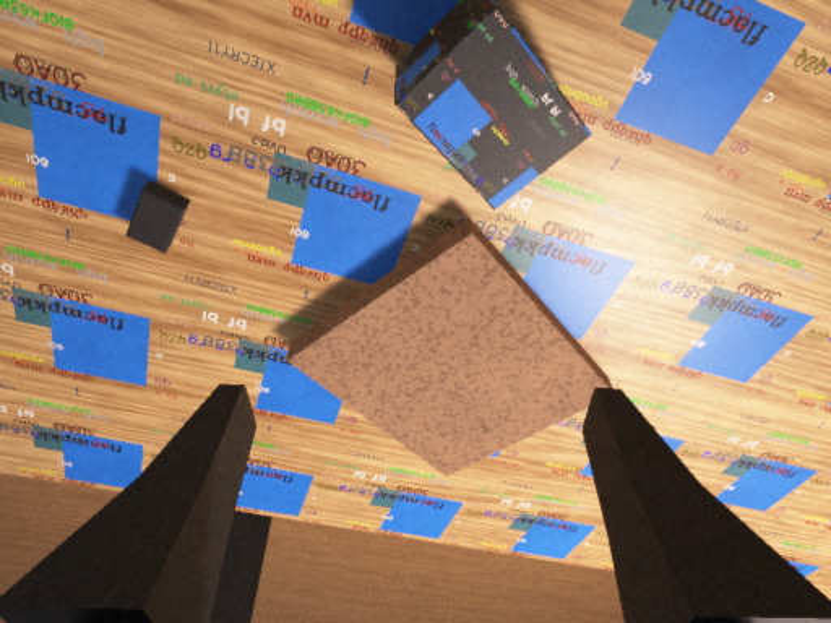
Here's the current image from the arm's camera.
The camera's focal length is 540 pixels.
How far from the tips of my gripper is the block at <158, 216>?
31.2 centimeters.
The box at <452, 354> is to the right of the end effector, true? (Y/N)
Y
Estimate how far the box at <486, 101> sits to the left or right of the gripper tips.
For the box at <486, 101>: 3.2 centimeters right.
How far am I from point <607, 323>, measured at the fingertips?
About 36.9 centimeters.
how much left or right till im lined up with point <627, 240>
Around 15.5 centimeters right.
